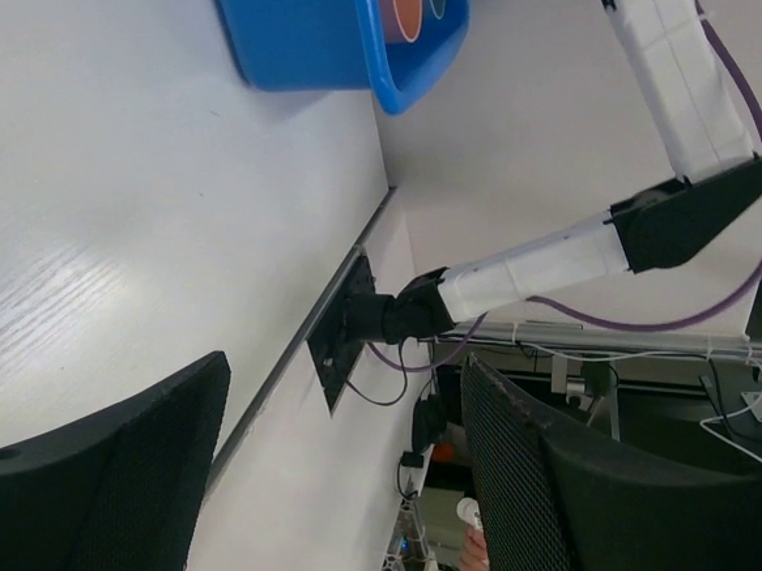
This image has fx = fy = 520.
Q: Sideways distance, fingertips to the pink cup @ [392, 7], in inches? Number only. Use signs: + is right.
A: 1.1
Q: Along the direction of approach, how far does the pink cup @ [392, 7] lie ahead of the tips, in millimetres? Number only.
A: 395
